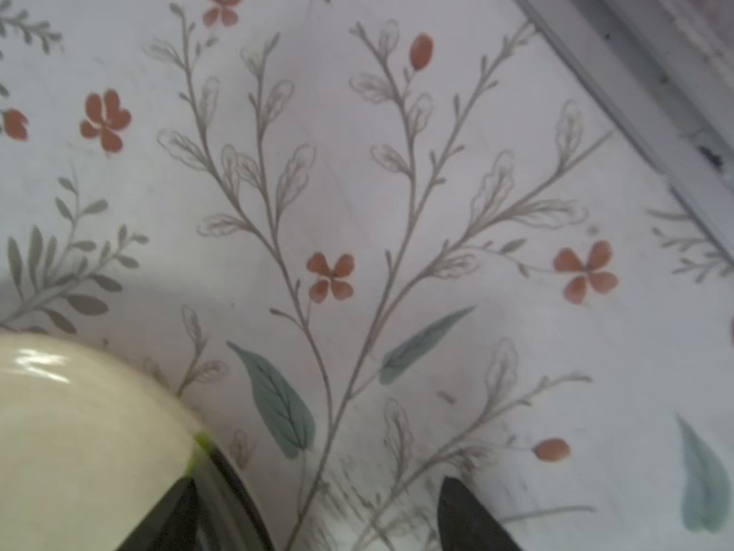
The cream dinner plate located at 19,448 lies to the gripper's left.
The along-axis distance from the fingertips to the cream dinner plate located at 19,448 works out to 1.7 cm.
